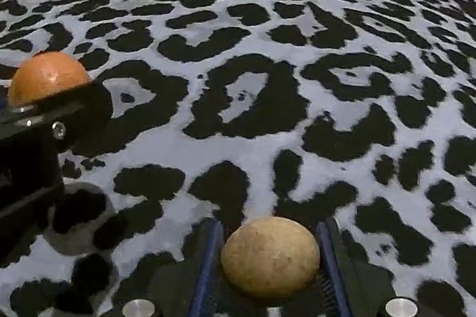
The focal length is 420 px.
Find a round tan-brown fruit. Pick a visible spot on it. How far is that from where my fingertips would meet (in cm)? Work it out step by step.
Where the fingertips would meet: pixel (269, 242), depth ≈ 12.9 cm
Round tan-brown fruit: pixel (272, 257), depth ≈ 10.4 cm
Forward = object depth − fingertip depth = 10.4 − 12.9 = -2.5 cm
Right of the fingertips ≈ 0.1 cm
Down from the fingertips ≈ -0.3 cm
Total distance = √(forward² + right² + down²) = √((-2.5)² + 0.1² + (-0.3)²) = 2.5 cm
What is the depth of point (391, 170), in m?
0.215
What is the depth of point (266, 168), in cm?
21.4
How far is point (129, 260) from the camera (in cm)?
17.0
